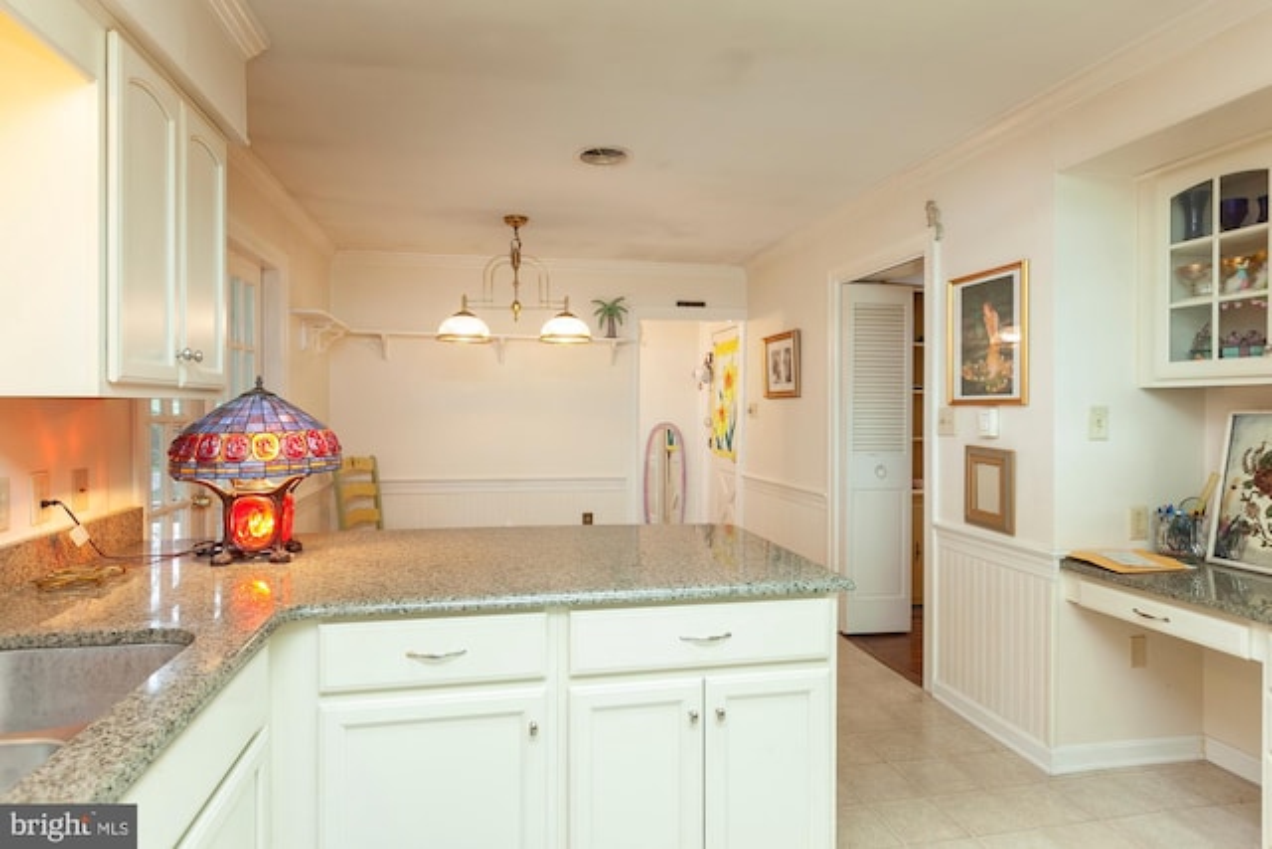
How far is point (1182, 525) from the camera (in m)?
2.518
